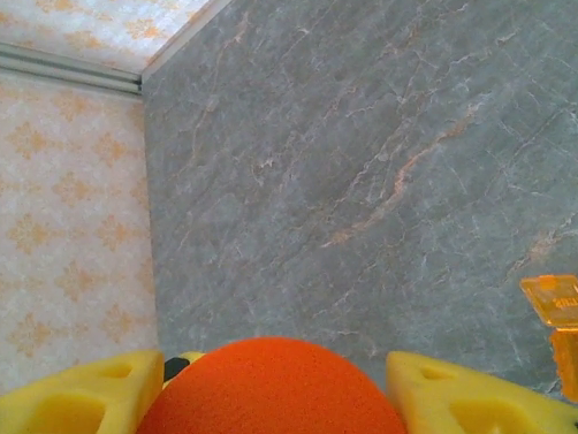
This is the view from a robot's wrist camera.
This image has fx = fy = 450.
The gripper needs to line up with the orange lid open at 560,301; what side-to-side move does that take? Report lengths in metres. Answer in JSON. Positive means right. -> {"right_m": 0.149}
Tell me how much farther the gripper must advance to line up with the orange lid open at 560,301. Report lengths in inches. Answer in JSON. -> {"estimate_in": 4.8}
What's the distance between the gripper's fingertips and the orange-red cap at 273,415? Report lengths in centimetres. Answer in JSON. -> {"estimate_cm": 1.4}
